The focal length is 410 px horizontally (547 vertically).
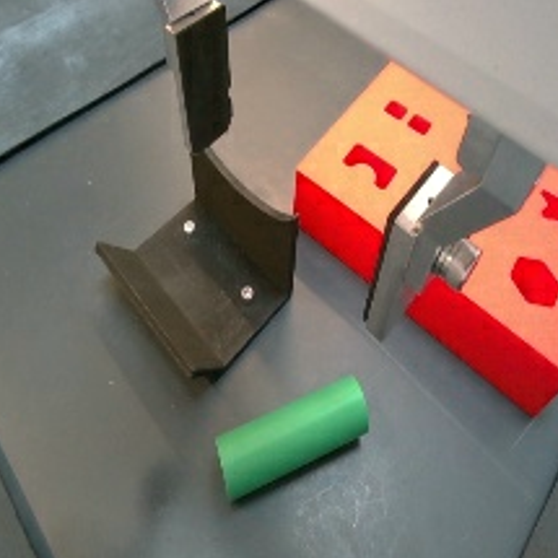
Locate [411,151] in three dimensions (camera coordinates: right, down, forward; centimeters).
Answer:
(11.6, -8.3, 35.8)

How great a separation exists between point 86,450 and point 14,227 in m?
0.188

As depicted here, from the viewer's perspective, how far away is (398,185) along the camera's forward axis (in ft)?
1.108

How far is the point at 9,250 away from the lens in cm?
35.1

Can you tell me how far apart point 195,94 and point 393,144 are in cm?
24.9

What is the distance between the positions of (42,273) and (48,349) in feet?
0.194

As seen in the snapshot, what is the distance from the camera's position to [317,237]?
1.203 ft

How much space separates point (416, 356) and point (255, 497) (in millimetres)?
150

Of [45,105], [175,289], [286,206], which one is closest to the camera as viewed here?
[175,289]

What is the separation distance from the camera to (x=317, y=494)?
0.889 ft

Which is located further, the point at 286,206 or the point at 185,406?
the point at 286,206

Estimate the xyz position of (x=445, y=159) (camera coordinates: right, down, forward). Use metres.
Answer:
(0.144, -0.078, 0.356)

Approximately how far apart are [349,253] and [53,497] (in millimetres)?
260

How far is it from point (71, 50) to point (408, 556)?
0.474m

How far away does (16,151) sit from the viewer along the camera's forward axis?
408mm

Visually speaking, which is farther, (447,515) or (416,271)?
(447,515)

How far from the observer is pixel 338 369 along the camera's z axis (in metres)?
0.314

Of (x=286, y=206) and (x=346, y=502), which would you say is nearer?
(x=346, y=502)

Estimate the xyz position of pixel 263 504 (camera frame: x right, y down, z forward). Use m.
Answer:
(-0.010, 0.113, 0.266)

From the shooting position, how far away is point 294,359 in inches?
12.47

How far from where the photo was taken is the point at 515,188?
9.0 centimetres

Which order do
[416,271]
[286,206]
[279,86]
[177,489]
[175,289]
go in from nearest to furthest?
[416,271]
[177,489]
[175,289]
[286,206]
[279,86]

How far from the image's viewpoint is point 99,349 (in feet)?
1.024
